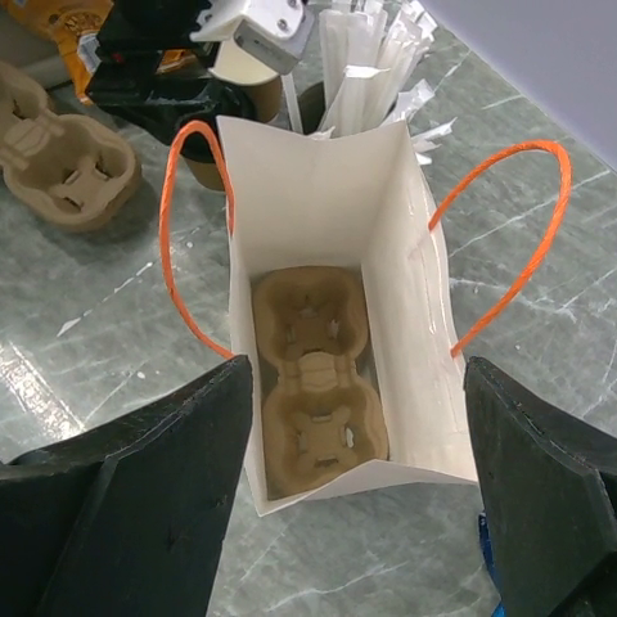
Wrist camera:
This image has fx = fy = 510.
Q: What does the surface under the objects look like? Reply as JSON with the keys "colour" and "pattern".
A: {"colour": "grey", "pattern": "marble-like with pale veins"}
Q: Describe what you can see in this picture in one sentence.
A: Two dark gripper fingers reach toward an open white bag with orange handles and a brown moulded cup carrier inside, on a grey marbled surface with other items behind it.
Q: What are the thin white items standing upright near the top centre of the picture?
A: Paper-wrapped straws, by the look of them
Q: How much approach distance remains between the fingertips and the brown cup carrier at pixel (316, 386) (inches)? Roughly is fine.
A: 6 inches
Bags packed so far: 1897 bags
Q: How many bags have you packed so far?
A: I have packed 1897 bags so far.
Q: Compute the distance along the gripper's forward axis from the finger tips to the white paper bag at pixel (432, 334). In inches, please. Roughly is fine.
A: 4 inches
